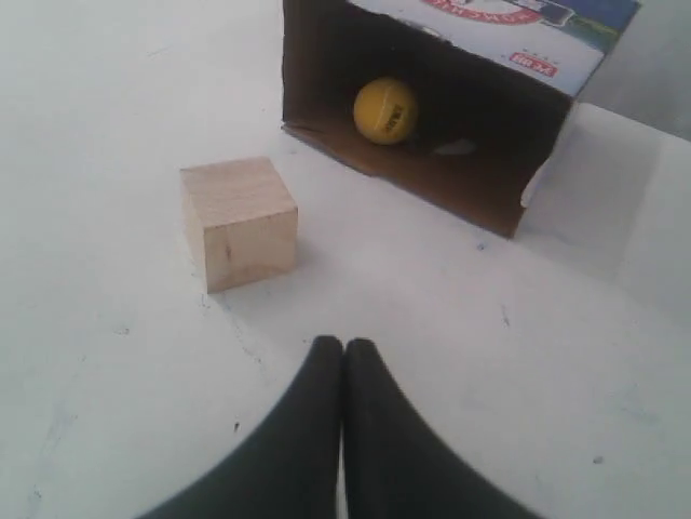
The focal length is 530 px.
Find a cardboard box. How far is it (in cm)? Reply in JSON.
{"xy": [498, 70], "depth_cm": 36.3}
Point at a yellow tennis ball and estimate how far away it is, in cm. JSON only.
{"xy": [384, 112], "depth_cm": 46.7}
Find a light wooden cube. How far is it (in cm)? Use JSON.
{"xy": [239, 205], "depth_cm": 33.0}
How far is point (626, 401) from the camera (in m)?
0.34
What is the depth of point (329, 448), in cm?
7.8
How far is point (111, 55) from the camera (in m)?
0.55
